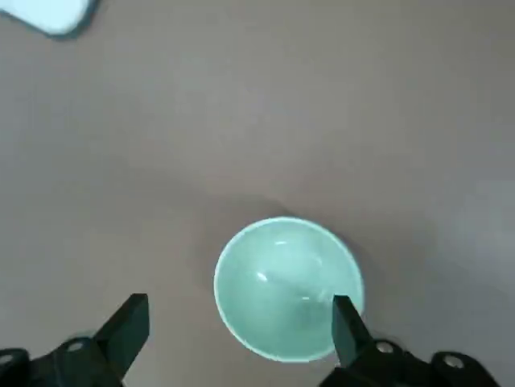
1. What left-right shift would put the TCP in line with the small green bowl at pixel <282, 270>?
A. 2.9 centimeters right
B. 2.9 centimeters left
A
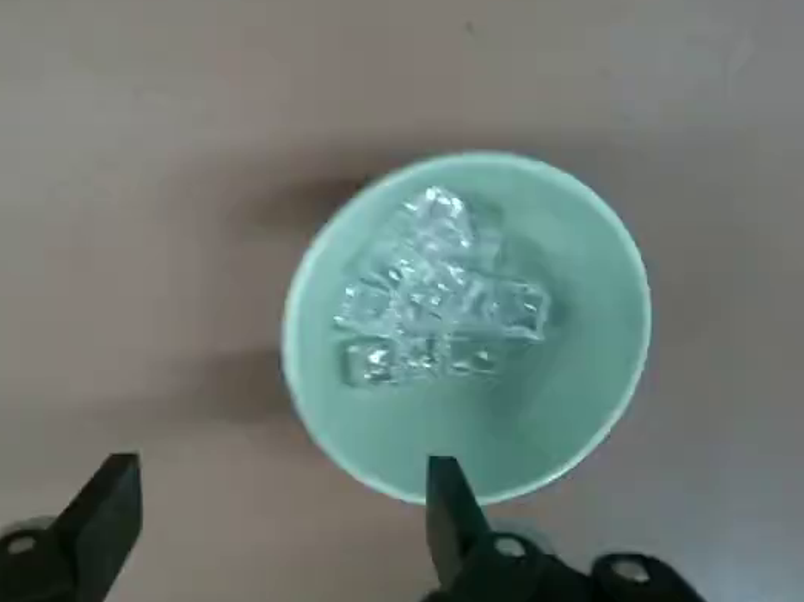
2. What left-right shift would put the TCP in line with the small green bowl at pixel <518, 432>?
A. 8.4 centimeters left
B. 8.4 centimeters right
B
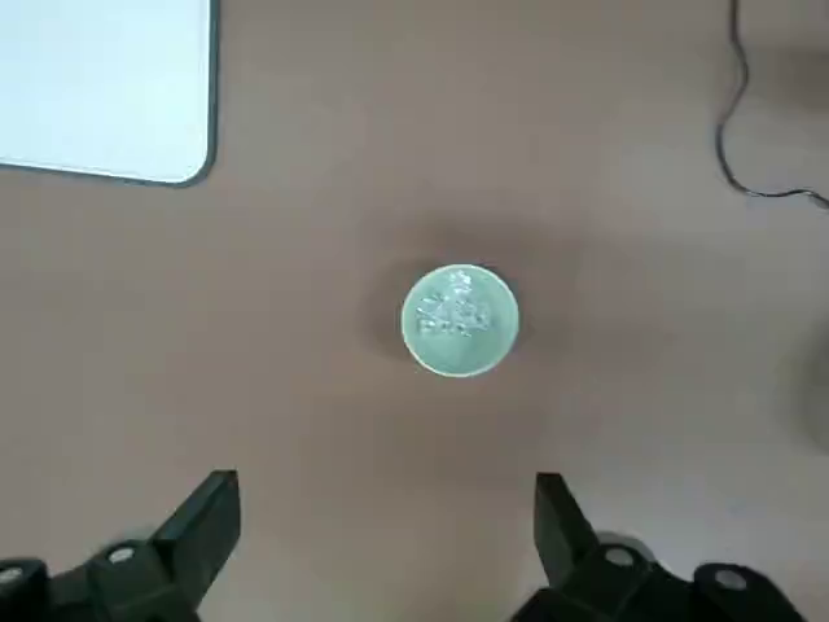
3. What left-right shift would put the TCP in line with the small green bowl at pixel <450, 355>?
A. 3.9 centimeters left
B. 3.9 centimeters right
B
